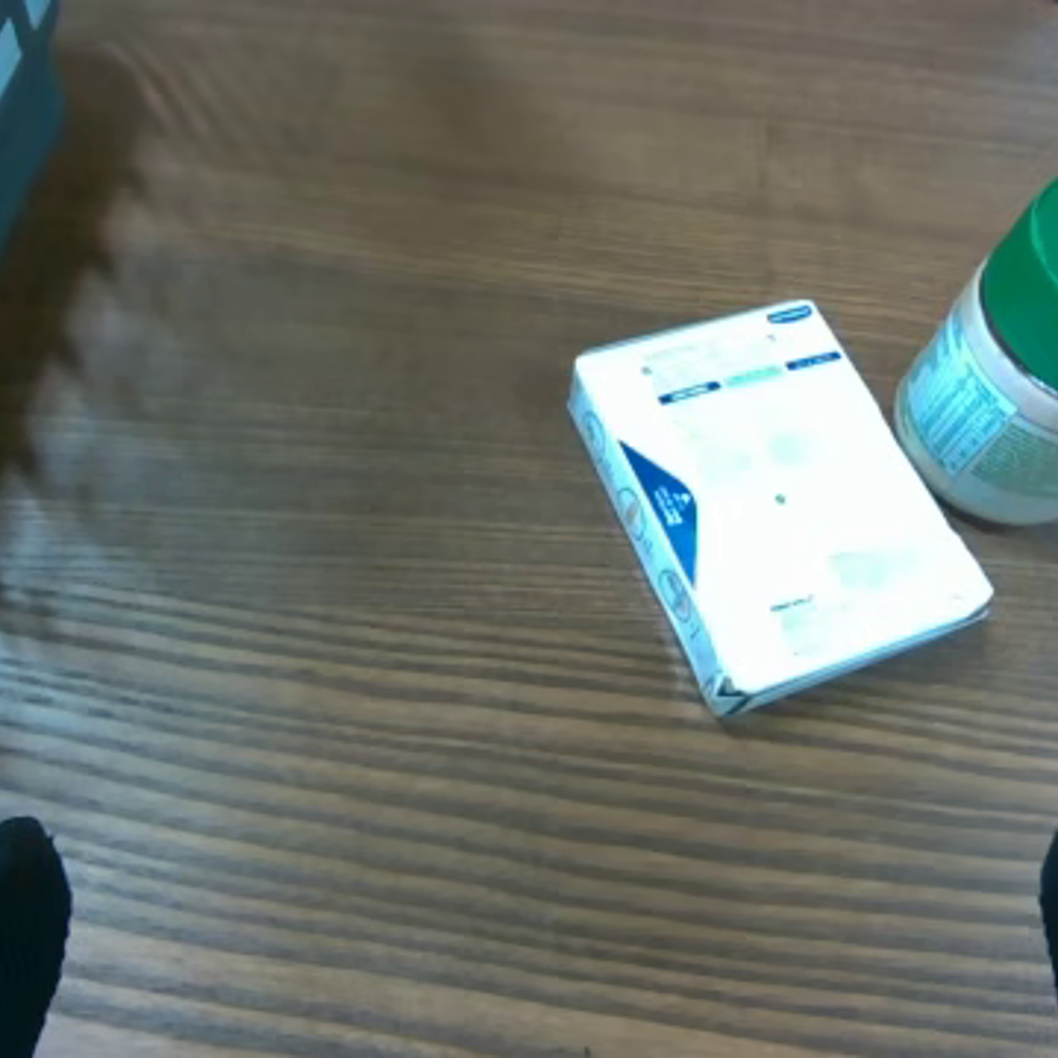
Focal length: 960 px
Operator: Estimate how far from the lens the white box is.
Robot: 249 mm
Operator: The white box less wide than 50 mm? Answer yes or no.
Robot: no
